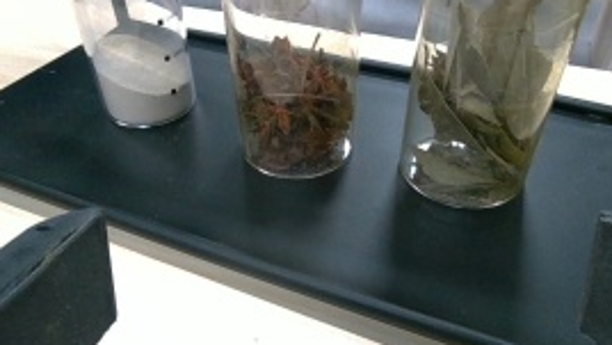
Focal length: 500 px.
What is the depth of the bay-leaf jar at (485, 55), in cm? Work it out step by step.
Real size: about 6.1 cm
Opposite edges: (417, 44), (566, 68)
Apparent size = sqrt((566 - 417)^2 + (68 - 44)^2) = 151 px
Distance = focal length * real size / apparent size = 500 * 6.1 / 151 = 20.2 cm
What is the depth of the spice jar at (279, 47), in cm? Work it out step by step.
Real size: about 6.0 cm
Opposite edges: (229, 47), (357, 47)
Apparent size = 357 - 229 = 128 px
Distance = focal length * real size / apparent size = 500 * 6.0 / 128 = 23.4 cm
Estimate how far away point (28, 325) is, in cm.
6.6
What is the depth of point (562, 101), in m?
0.31
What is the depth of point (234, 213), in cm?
24.7
